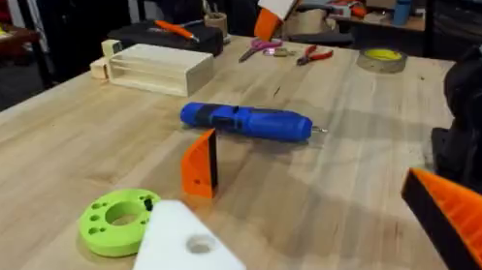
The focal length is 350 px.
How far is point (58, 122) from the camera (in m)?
0.58
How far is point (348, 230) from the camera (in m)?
0.39
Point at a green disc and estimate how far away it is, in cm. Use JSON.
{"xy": [115, 217], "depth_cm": 38.9}
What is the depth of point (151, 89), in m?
0.69
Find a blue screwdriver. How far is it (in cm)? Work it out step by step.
Location: (275, 124)
Opposite edges: (180, 112), (326, 131)
Apparent size = sqrt((326 - 180)^2 + (131 - 112)^2) = 147 px
True size ≈ 23.3 cm
Distance from the camera = focal length * true size / apparent size = 350 * 23.3 / 147 = 55.5 cm
